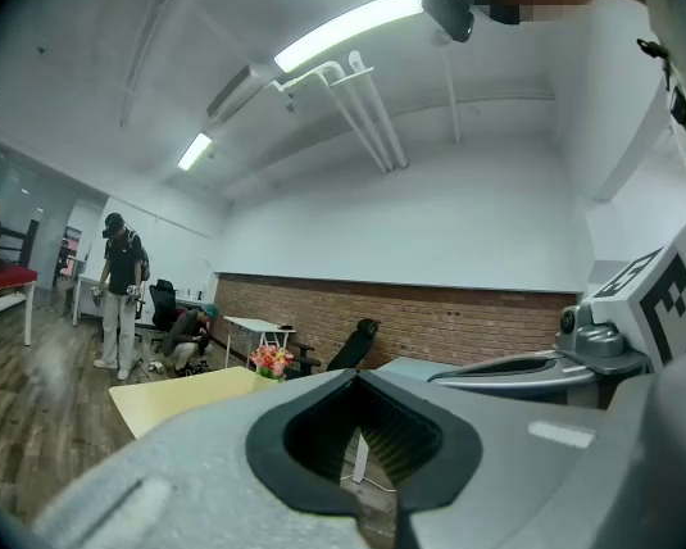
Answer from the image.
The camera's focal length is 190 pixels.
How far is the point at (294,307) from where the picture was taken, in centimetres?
I'd say 251.5 centimetres.
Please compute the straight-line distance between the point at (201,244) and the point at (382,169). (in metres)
3.930 metres
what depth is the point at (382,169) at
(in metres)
About 2.052 metres.
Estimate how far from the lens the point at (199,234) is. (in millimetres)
About 3634 millimetres from the camera.
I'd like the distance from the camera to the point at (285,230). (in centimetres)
Around 281.0 centimetres.
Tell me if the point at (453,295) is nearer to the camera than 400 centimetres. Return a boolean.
true
